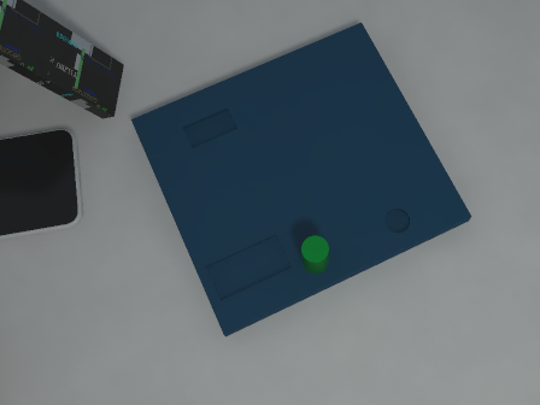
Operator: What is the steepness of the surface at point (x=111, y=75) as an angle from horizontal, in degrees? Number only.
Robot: 61
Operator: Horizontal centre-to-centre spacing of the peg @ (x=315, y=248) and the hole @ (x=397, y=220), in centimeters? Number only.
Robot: 6.2
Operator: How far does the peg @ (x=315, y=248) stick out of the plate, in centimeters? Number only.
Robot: 3.3
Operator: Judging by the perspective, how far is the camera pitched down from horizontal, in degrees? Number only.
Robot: 72
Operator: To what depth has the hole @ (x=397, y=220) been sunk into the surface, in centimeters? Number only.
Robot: 0.4
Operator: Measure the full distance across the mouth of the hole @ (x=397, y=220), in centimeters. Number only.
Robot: 1.7
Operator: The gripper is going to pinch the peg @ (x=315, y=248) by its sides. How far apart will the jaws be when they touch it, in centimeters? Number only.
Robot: 1.7
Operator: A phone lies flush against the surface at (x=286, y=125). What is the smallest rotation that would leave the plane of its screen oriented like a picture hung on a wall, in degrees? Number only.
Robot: 90
